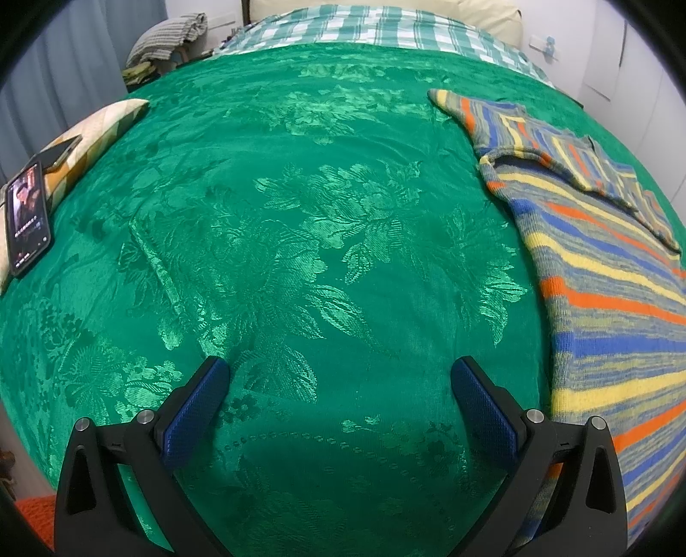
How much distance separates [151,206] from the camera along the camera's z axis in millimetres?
145

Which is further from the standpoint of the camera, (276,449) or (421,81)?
(421,81)

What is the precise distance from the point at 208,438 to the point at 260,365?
0.038m

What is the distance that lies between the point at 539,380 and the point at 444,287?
64 millimetres

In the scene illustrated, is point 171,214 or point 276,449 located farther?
point 171,214

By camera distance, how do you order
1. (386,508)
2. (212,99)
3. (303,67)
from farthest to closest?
1. (303,67)
2. (212,99)
3. (386,508)

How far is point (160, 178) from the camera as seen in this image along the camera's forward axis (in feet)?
0.548

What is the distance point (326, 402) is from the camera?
89 mm

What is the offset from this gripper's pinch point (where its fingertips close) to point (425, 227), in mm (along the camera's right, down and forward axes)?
(46, -65, 1)

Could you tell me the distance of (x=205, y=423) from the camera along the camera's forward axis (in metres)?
0.076

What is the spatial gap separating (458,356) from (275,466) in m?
0.082

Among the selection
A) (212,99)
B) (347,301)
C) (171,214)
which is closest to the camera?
(347,301)

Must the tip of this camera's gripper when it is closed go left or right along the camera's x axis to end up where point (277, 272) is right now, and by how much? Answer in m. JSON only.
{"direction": "left", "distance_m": 0.028}

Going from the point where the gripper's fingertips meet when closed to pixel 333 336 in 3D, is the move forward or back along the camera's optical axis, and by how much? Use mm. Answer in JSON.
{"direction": "back", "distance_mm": 28}

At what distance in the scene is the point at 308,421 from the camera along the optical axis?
0.086 m

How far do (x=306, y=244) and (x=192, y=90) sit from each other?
44.9 cm

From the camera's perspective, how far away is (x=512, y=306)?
0.107 m

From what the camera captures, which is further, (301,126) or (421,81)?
(421,81)

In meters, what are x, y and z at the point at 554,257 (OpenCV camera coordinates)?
(0.119, -0.015, 0.110)

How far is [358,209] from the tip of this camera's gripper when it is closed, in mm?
76

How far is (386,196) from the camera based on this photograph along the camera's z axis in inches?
5.69

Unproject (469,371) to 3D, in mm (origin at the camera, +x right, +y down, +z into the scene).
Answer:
(48, 32, 85)

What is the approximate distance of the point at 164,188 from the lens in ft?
0.516

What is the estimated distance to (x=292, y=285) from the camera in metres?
0.114

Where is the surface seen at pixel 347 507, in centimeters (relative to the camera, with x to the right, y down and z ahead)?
(0.3, 7.8, 6.9)

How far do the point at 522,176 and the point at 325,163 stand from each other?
0.145 metres

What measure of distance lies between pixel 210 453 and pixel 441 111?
0.330 m
